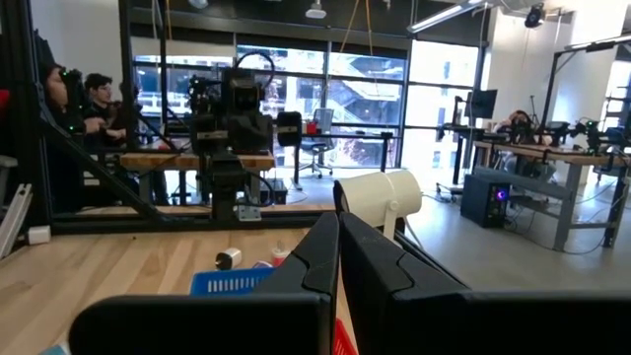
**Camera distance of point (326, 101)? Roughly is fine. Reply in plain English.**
The estimated depth of point (326, 101) from the camera is 15 ft.

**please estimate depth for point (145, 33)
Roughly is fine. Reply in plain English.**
From the lens, point (145, 33) is about 11 ft away.

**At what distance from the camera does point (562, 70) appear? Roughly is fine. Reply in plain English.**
Point (562, 70) appears at a camera distance of 12 ft.

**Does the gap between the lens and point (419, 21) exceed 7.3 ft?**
Yes

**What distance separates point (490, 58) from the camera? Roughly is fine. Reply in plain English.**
Measured from the camera, point (490, 58) is 14 ft away.

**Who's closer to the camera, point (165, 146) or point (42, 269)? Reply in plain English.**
Of point (165, 146) and point (42, 269), the camera is closer to point (42, 269).

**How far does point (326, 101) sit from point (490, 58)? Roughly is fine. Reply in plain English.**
Point (490, 58) and point (326, 101) are 7 ft apart.

